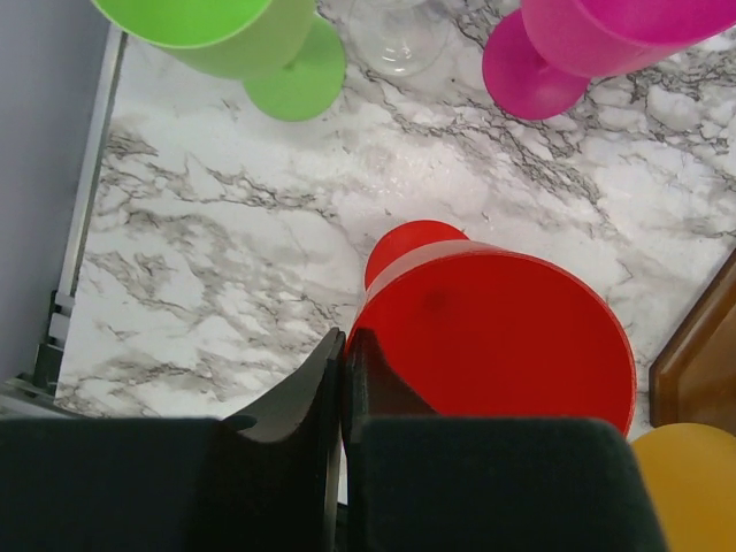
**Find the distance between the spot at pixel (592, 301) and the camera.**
Somewhere near 5.4 inches.

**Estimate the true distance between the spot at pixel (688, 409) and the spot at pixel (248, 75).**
They're about 14.2 inches apart.

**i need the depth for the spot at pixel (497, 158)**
The camera is 12.5 inches from the spot at pixel (497, 158).

